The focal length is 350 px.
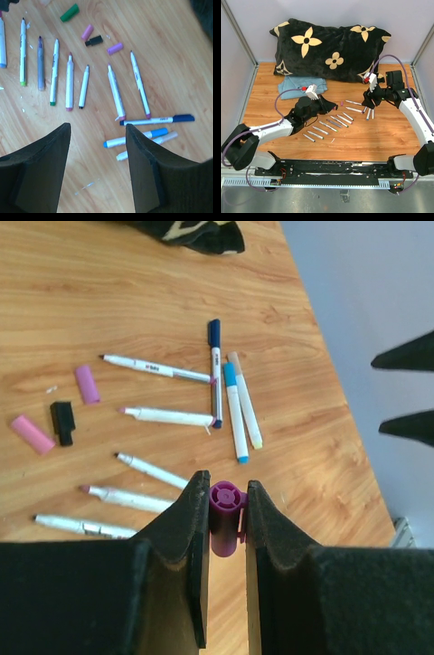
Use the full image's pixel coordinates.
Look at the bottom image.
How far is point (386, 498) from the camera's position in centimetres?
71.3

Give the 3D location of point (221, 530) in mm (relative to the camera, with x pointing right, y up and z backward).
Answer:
(2, -34, -129)

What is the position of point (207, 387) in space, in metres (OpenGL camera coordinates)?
(-0.010, 0.058, -0.402)

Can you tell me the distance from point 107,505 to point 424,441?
0.780 ft

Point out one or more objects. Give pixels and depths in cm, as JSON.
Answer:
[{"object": "purple cap", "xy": [224, 515], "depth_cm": 12.2}, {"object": "table", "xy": [45, 293], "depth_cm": 29.7}, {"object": "loose caps", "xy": [32, 433], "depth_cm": 25.3}]

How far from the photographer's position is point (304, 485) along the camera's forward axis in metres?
0.482

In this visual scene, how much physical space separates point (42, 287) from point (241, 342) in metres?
0.248

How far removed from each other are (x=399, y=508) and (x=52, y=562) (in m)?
0.786

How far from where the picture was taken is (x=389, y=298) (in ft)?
2.045

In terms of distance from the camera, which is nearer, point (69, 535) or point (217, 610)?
point (69, 535)

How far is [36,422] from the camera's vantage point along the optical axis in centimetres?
26.4

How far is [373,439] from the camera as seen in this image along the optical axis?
0.699 m

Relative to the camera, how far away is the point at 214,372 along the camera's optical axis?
40.6 cm

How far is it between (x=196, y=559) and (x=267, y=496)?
0.049 meters

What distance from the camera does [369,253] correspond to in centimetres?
62.9

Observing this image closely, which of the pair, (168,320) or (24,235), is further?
(168,320)

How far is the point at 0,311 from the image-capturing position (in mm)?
269

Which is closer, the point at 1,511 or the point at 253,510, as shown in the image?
the point at 253,510
